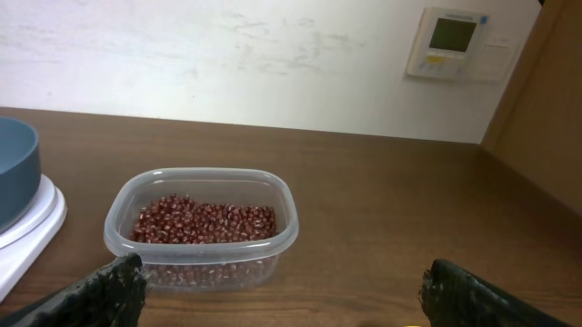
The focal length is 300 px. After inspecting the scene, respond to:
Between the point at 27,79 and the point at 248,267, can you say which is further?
the point at 27,79

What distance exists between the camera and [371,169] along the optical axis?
519 millimetres

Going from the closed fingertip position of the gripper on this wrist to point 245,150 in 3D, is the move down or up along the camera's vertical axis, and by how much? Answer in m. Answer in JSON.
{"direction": "up", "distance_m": 0.057}

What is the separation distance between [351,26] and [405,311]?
1.544ft

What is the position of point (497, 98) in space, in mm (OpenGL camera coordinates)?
(461, 142, -643)

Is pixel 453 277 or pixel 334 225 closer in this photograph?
pixel 453 277

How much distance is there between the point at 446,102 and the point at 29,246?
718 millimetres

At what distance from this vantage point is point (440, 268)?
8.8 centimetres

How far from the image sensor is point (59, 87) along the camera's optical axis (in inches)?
21.29

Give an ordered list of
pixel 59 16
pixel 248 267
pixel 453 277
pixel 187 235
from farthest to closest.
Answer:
1. pixel 59 16
2. pixel 187 235
3. pixel 248 267
4. pixel 453 277

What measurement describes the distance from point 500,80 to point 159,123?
2.329 ft

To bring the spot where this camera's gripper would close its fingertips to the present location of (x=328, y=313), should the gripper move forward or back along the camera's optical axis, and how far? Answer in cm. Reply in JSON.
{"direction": "forward", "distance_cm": 17.6}

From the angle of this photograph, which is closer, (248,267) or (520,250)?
(248,267)

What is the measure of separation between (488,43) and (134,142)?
27.29 inches

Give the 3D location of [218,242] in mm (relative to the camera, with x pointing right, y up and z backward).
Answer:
(-68, -77, -288)

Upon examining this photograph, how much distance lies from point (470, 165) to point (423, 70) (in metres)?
0.214

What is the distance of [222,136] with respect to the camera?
554 mm

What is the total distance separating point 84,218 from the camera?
33.1 cm

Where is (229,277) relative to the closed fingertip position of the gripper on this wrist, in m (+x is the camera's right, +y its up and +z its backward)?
(-0.051, -0.065, -0.162)

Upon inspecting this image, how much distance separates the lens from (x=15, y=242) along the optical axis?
0.860 ft

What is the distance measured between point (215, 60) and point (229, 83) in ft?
0.157

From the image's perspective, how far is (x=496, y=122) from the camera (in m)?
0.657

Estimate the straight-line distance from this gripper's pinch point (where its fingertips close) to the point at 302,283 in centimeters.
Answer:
21.9

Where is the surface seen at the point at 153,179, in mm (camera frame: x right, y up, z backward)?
(-135, -17, -295)

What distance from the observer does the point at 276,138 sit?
0.581m

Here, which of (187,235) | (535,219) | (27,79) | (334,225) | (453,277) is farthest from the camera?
(27,79)

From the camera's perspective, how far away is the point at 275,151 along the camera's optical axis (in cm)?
53.4
